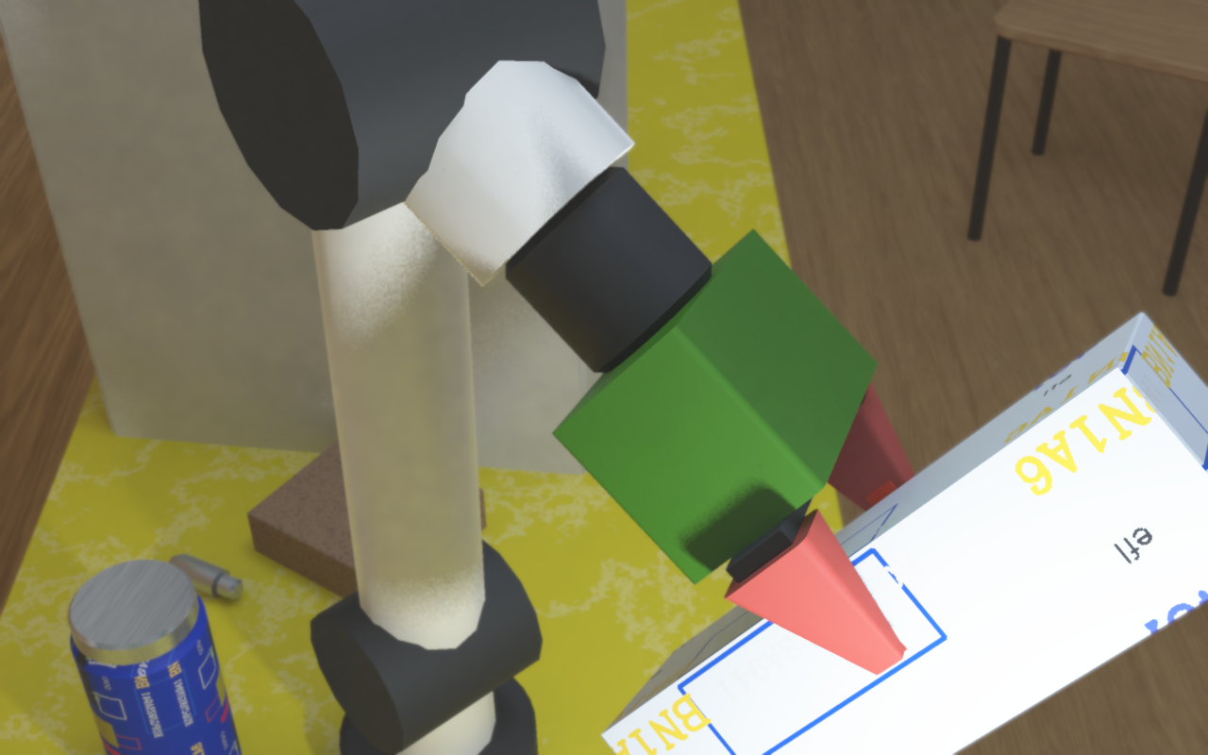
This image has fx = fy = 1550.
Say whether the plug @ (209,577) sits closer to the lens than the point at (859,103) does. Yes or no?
Yes
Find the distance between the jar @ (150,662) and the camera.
The jar @ (150,662) has a depth from the camera of 79.2 cm.
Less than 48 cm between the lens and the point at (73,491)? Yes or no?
No
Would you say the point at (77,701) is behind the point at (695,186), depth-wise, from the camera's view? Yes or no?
No
